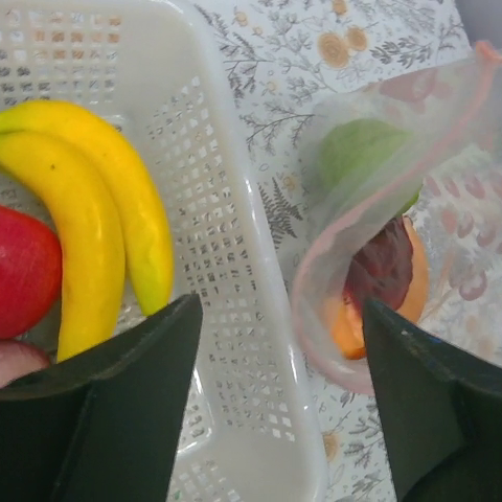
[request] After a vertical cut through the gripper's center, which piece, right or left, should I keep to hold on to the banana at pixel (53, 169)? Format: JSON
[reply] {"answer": "left"}
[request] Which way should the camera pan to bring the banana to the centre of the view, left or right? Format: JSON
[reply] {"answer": "left"}
